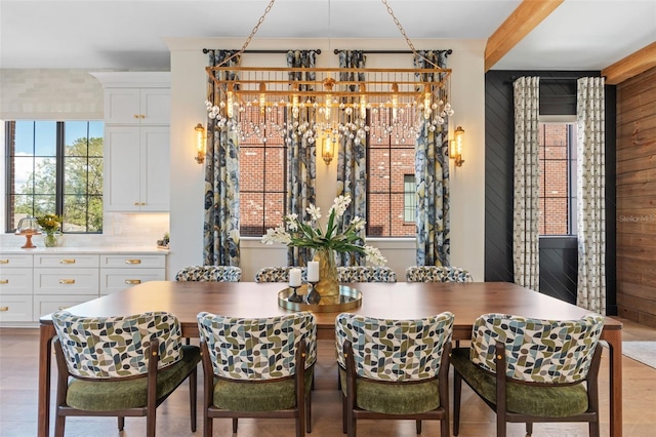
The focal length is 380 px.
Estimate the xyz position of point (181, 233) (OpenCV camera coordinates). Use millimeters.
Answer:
(-1669, 170, 4293)

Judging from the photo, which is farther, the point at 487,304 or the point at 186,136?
the point at 186,136

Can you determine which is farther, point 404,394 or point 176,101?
point 176,101

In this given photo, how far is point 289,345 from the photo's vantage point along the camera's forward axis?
5.84 feet

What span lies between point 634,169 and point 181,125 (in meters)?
5.57

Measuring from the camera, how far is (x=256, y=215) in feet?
15.0

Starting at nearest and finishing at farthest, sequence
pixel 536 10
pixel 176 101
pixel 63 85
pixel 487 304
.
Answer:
pixel 487 304 < pixel 536 10 < pixel 176 101 < pixel 63 85

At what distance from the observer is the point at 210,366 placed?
182 cm

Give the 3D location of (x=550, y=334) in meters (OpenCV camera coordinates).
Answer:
(1.01, 0.53, 1.70)

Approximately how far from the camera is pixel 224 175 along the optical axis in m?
4.16

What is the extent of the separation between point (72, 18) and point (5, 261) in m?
2.80

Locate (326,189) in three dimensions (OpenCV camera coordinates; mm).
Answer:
(-17, -332, 4273)

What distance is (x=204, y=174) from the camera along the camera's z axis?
14.0 ft

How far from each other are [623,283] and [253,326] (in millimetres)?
5325

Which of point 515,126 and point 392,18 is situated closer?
point 392,18

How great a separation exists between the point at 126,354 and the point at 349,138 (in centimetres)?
306

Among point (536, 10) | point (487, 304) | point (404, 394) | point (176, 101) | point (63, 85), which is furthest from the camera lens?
point (63, 85)

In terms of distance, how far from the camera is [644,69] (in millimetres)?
4512

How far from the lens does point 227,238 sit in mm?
4172

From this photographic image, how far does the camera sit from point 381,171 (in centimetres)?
456

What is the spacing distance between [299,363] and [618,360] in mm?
1671

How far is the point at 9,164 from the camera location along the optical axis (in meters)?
5.13

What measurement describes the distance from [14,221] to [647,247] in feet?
26.9
